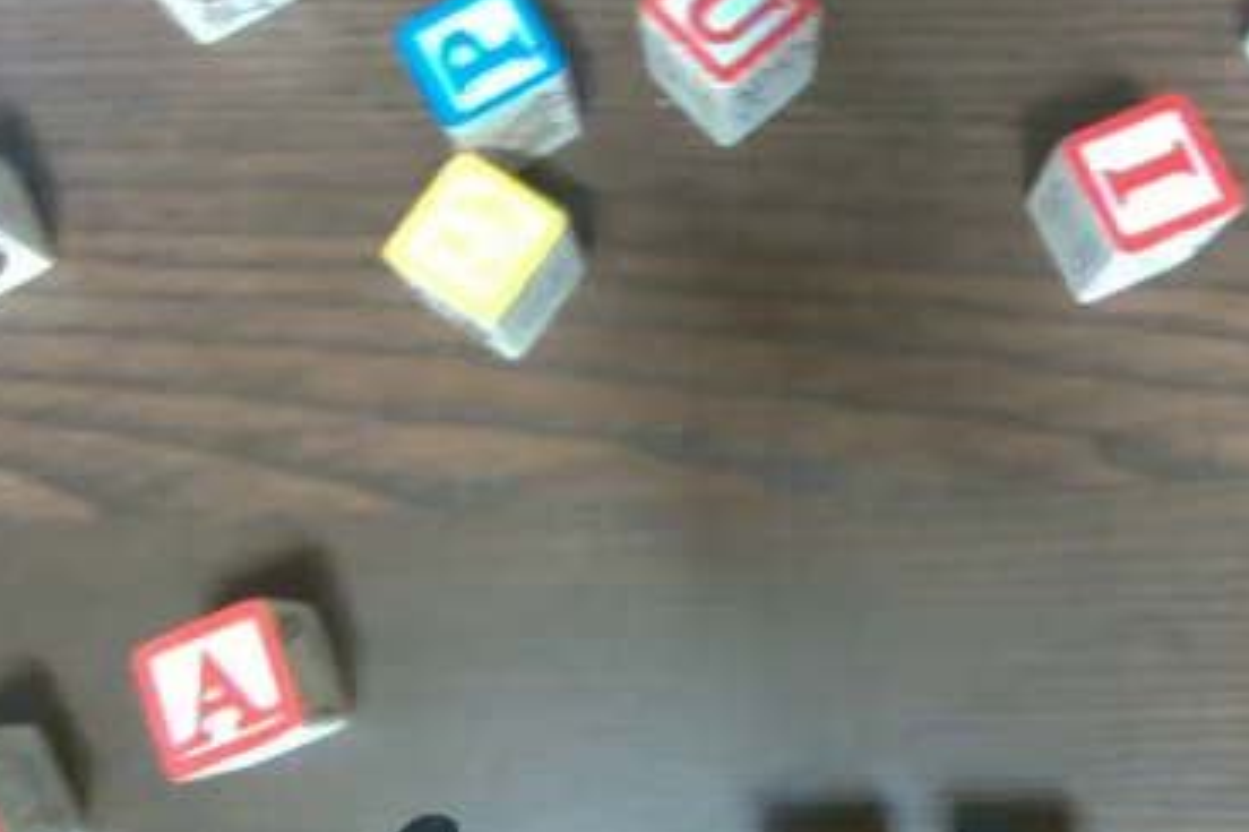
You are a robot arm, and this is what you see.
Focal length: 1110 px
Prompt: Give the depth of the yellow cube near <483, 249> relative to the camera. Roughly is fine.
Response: 24 cm.

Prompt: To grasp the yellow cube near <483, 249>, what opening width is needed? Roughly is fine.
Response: 4 cm.

